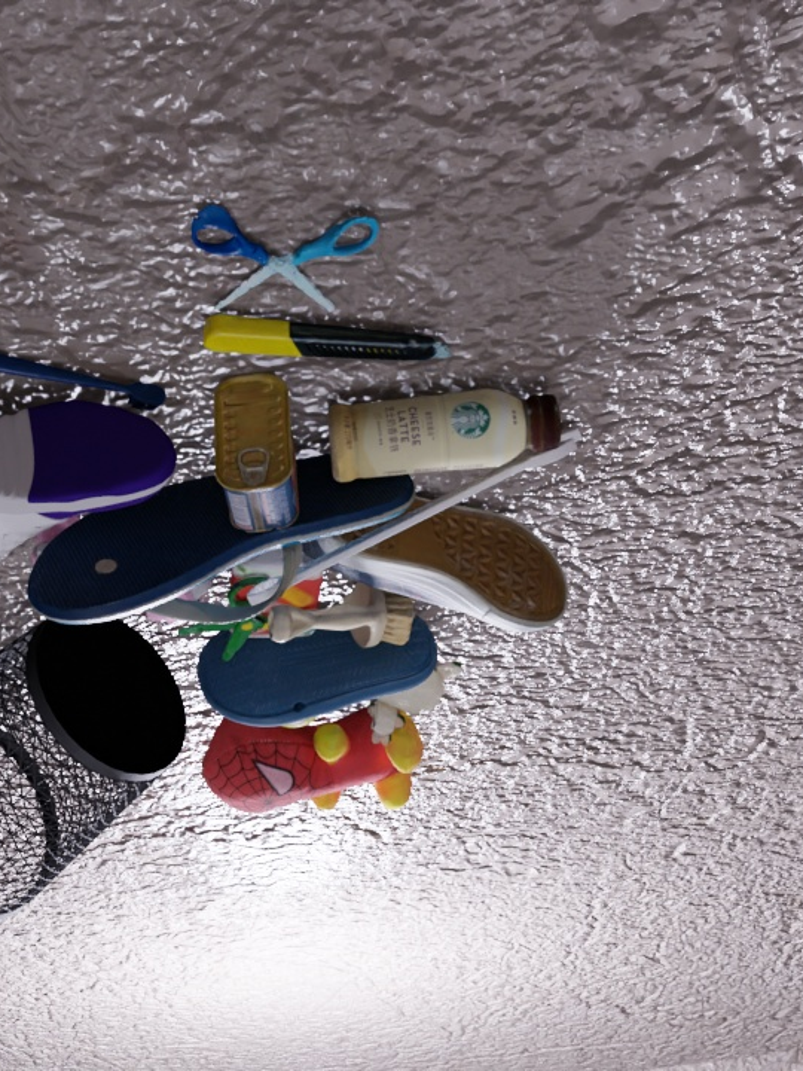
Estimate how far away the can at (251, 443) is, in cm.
95.4
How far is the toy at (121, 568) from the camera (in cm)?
109.5
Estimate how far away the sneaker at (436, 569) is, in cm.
110.3
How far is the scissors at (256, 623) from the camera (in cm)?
115.1
